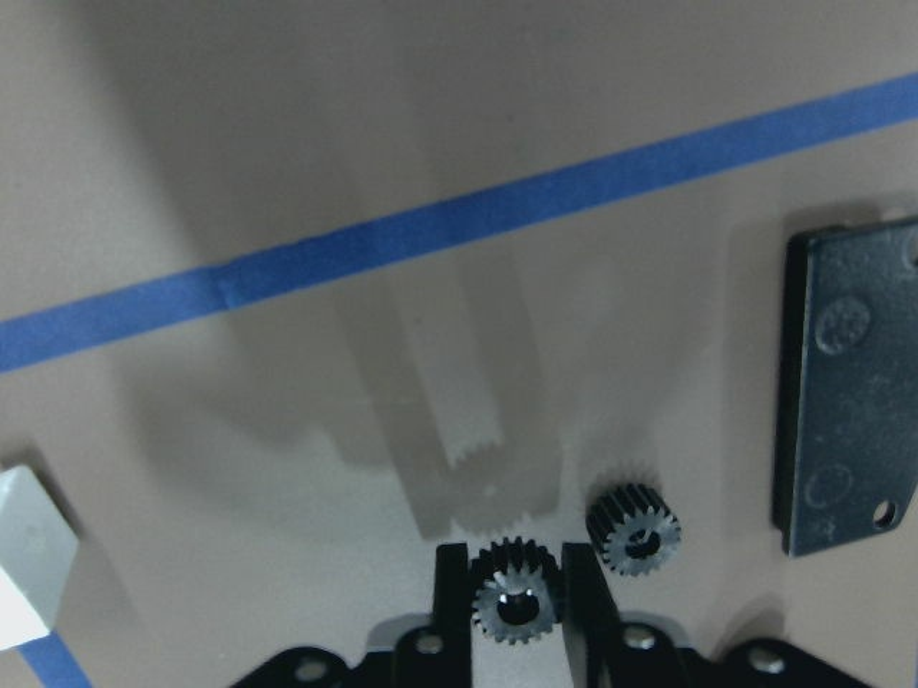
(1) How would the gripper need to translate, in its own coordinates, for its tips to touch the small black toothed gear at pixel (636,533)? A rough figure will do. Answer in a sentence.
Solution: 3 centimetres right, 1 centimetre up and 1 centimetre forward to get there.
